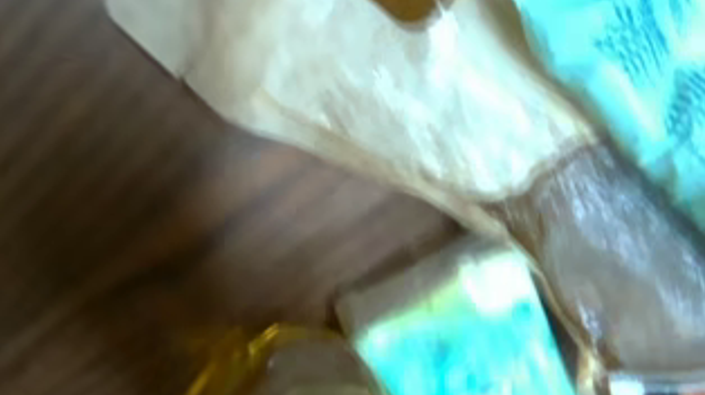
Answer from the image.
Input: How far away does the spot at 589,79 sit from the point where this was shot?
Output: The spot at 589,79 sits about 16.0 cm away.
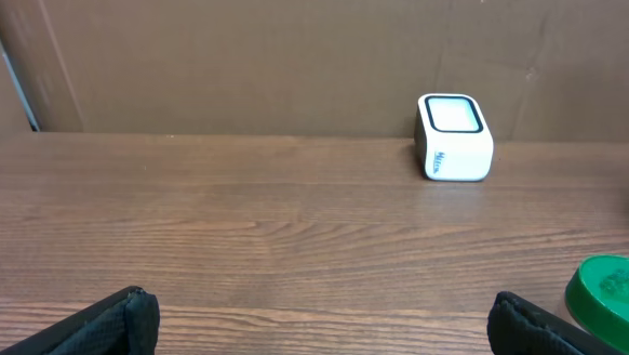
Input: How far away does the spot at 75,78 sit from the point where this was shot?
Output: The spot at 75,78 sits about 64.7 cm away.
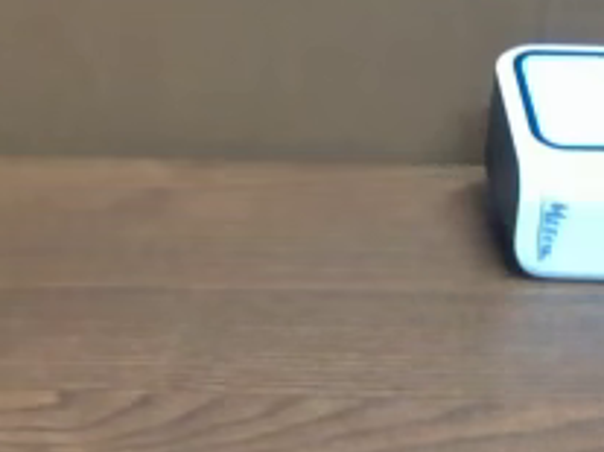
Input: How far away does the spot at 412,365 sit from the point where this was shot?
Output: The spot at 412,365 sits about 43.1 cm away.
